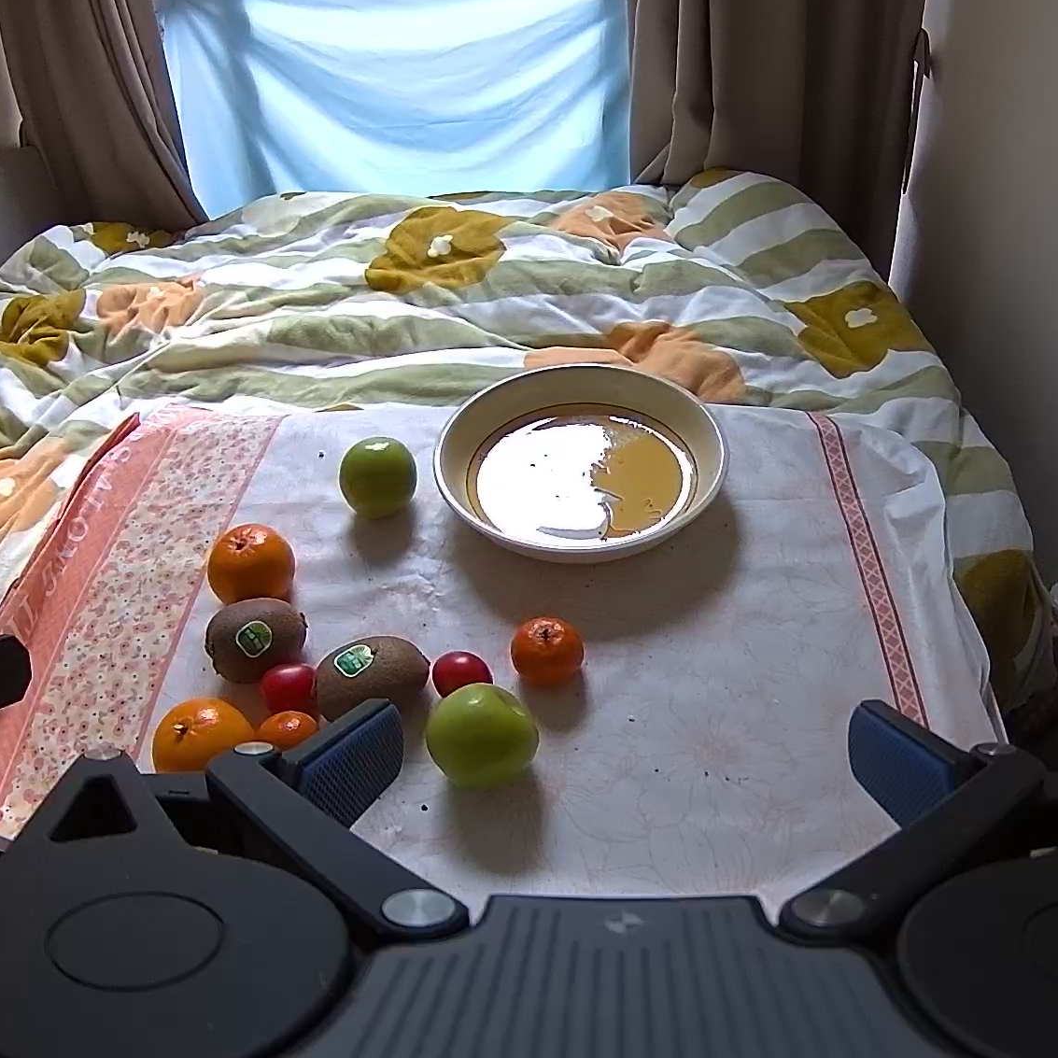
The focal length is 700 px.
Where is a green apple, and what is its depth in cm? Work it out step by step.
Location: (478, 736)
Endpoints: (448, 696), (514, 778)
Span in the image = sqrt((514 - 448)^2 + (778 - 696)^2) = 105 px
True span ≈ 5.1 cm
Depth = focal length * true span / span in the image = 700 * 5.1 / 105 = 34.0 cm
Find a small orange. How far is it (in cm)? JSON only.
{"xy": [249, 563], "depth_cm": 39.2}
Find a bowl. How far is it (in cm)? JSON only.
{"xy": [556, 407], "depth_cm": 54.8}
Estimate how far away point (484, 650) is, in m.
0.402
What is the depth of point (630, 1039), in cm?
4.2
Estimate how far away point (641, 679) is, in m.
0.391
